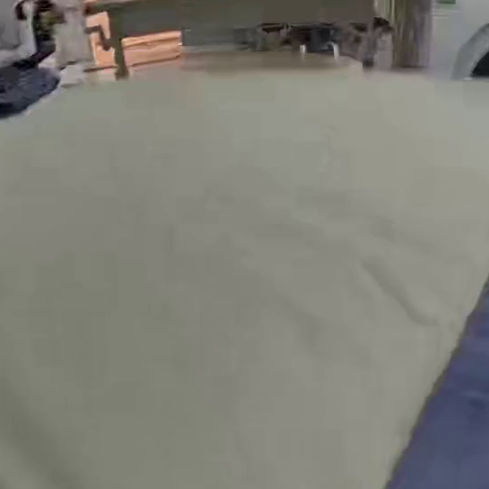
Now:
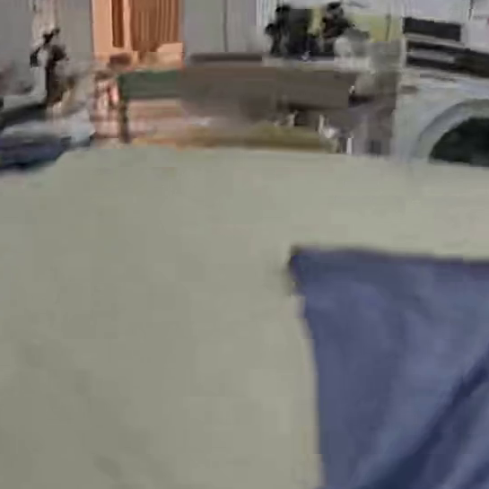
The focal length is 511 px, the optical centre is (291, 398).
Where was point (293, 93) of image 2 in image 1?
[306, 14]
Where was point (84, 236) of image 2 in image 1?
[64, 187]
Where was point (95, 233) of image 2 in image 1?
[79, 181]
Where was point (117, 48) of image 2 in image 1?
out of view
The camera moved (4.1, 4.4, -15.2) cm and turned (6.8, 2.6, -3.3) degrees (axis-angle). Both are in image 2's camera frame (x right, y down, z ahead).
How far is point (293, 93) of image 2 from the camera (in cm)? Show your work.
In image 1: (306, 14)
Lens distortion: too large to triangulate
Depth by eye ≈ 138.0 cm
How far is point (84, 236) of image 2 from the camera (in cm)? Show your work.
In image 1: (64, 187)
Lens distortion: too large to triangulate
Depth by eye ≈ 52.4 cm
